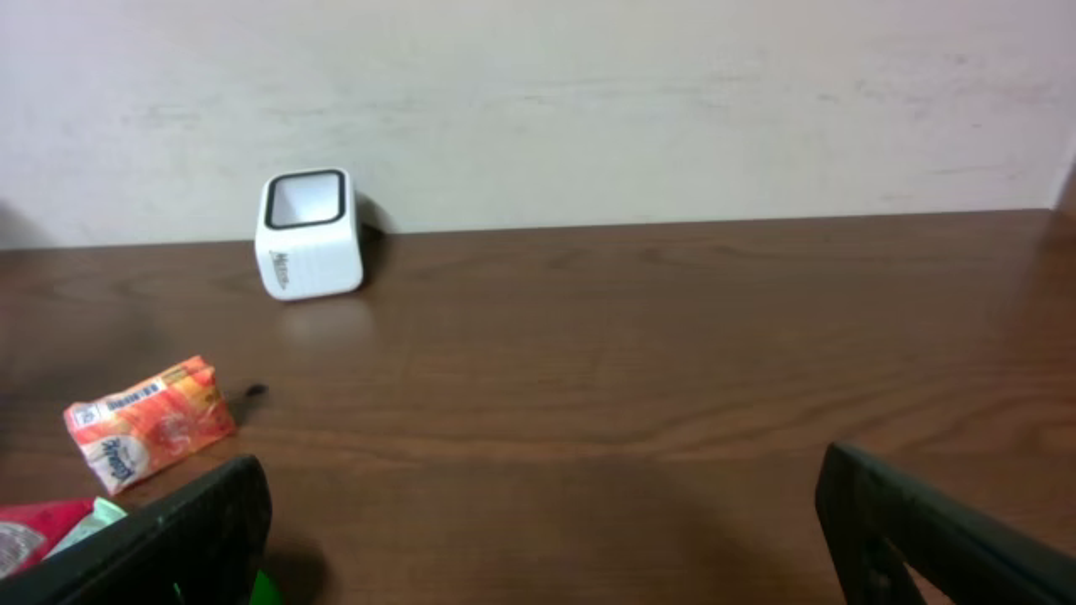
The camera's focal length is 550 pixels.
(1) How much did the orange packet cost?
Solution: Can't tell from the photo
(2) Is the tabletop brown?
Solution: Yes, it is brown
(3) Planning a pinch grasp: is the object near [311, 232] narrower than the 5.5 inches finger gap?
Solution: yes
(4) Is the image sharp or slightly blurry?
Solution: Slightly blurry
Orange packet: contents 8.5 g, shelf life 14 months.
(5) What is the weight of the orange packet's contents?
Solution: 8.5 g
